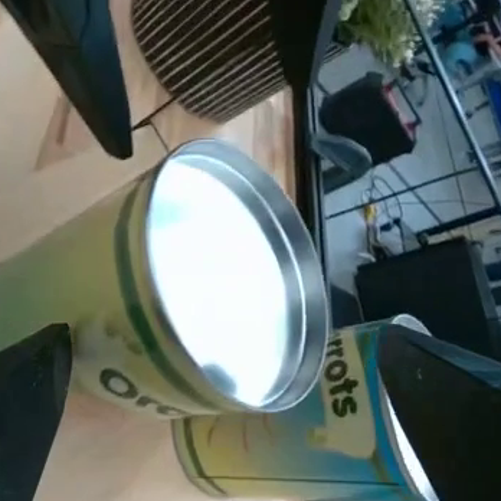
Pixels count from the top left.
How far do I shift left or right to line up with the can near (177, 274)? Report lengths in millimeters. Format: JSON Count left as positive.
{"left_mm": 13}
